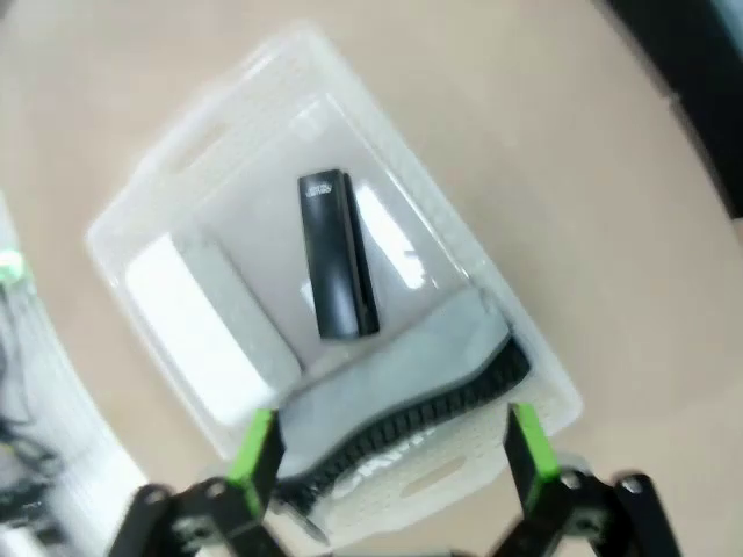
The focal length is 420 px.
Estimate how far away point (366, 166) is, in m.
0.30
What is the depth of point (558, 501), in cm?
9.3
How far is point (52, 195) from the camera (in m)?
0.35
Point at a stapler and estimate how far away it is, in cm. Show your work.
Pixel: (338, 257)
Endpoints: (321, 172), (351, 338)
Span in the image = √((351 − 321)² + (338 − 172)²) = 169 px
Real span ≈ 11.1 cm
Distance = focal length × real span ÷ span in the image = 420 × 11.1 ÷ 169 = 27.6 cm
